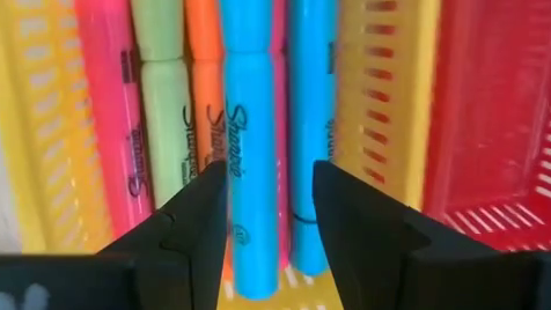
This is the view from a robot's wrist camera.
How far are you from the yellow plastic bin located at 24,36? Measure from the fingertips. about 2.9 in
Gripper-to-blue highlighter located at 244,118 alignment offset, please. left 0.3 in, then up 0.4 in
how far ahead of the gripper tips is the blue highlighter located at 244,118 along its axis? about 0.8 in
